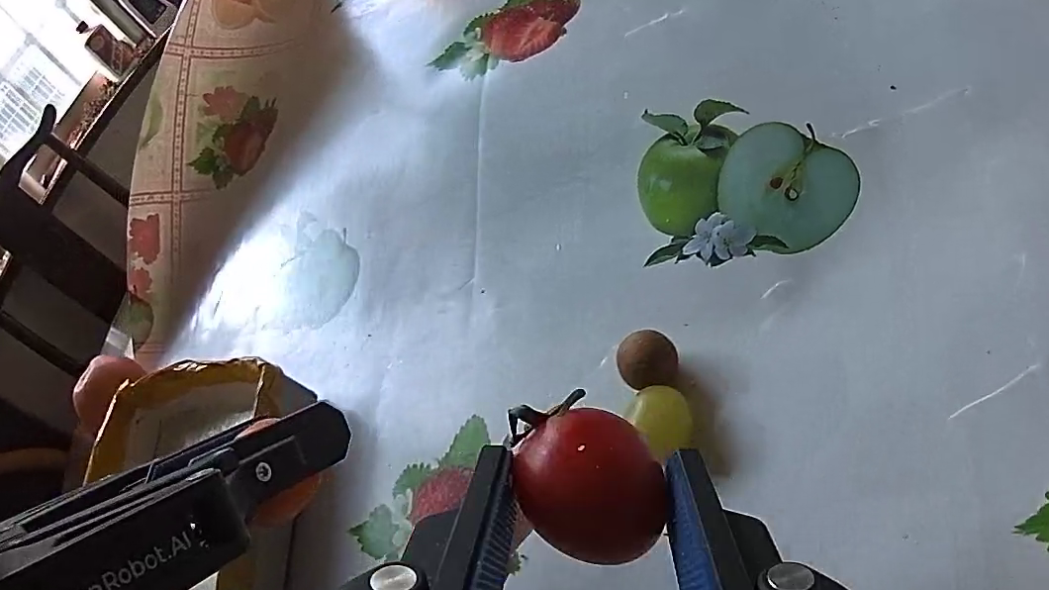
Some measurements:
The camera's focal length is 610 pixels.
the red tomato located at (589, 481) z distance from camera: 10.9 cm
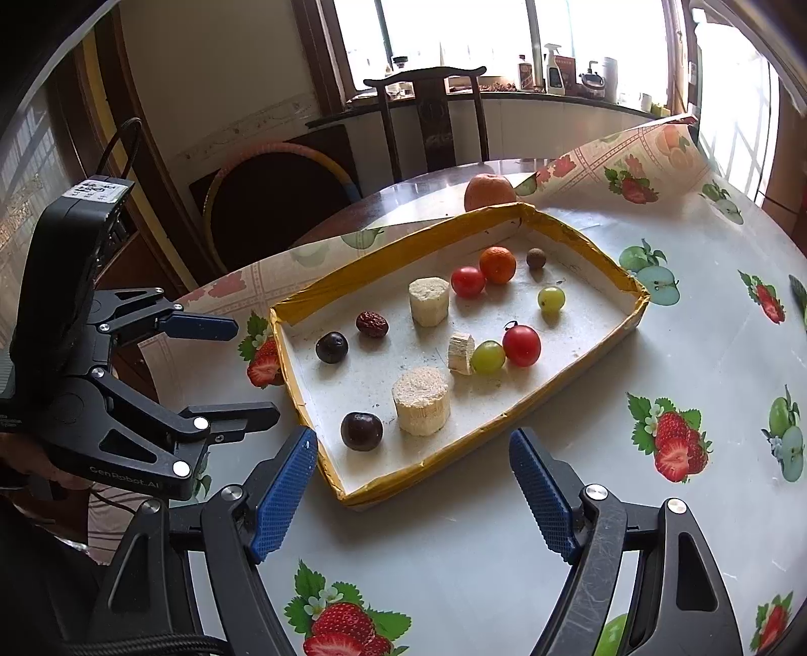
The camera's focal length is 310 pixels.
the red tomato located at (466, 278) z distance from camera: 27.4 cm
